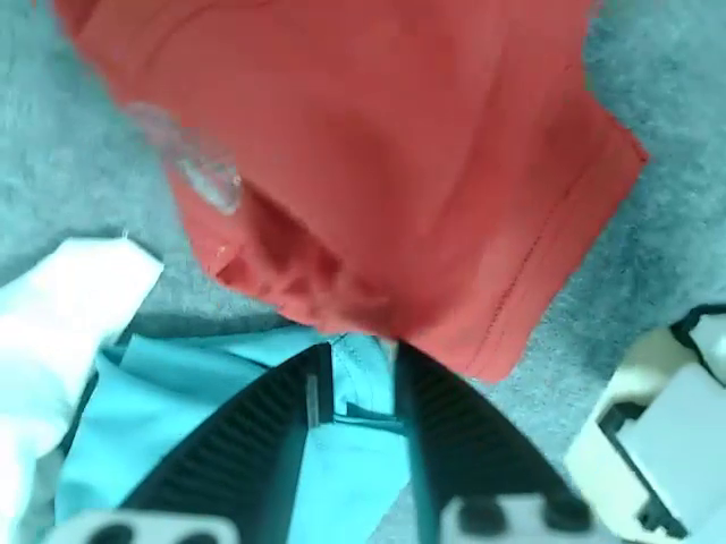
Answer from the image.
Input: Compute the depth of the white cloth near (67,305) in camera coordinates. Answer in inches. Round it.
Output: 7 in.
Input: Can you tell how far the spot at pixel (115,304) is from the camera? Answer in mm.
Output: 194 mm.
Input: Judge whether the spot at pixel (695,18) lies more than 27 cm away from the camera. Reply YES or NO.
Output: NO.
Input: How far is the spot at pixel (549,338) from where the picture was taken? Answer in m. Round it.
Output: 0.21 m.
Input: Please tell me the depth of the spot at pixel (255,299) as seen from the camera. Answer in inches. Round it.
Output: 8 in.
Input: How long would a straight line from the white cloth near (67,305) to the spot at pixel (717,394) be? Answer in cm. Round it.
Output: 23 cm.
